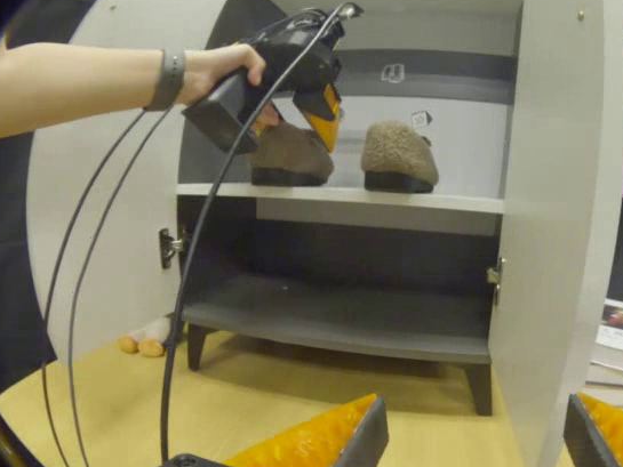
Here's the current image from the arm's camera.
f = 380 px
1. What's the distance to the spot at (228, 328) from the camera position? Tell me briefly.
It's 48.8cm away.
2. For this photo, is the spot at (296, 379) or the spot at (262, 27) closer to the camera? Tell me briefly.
The spot at (296, 379), by the look of it.
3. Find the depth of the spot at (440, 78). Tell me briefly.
Its depth is about 59.9cm.
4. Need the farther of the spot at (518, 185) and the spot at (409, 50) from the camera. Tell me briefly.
My answer is the spot at (409, 50).
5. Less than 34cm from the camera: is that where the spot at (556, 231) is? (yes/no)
yes
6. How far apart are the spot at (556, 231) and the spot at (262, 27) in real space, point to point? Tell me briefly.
My estimate is 69.8cm.
